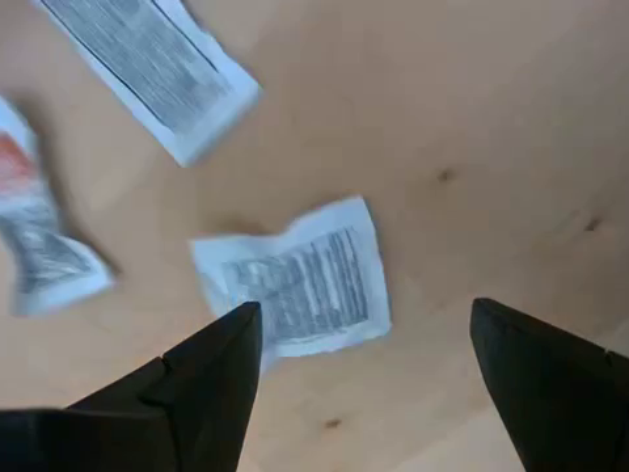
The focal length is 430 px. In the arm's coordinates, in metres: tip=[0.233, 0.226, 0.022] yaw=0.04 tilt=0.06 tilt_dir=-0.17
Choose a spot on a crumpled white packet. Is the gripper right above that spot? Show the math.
Crumpled white packet: at (296, 278)
Going straight down, the gripper lands at: (352, 272)
Offset right in the picture ~ -0.018 m
Offset up in the picture ~ -0.001 m
Picture right, in the arm's axes = (cos(yaw), sin(yaw)) = (cos(0.04), sin(0.04)) = (0.999, 0.040)
Picture up, in the arm's axes = (-sin(yaw), cos(yaw)) = (-0.040, 0.999)
Move = offset right * picture right + offset up * picture up = -0.018 * (0.999, 0.040) + (-0.001) * (-0.040, 0.999) = (-0.018, -0.002) m
Target = tip + move = (0.233, 0.226) + (-0.018, -0.002) = (0.215, 0.224) m
Distance to move = sqrt((-0.018)**2 + (-0.002)**2) = 0.018 m
Lined up (within 0.02 m)? 0.018 < 0.02, so yes
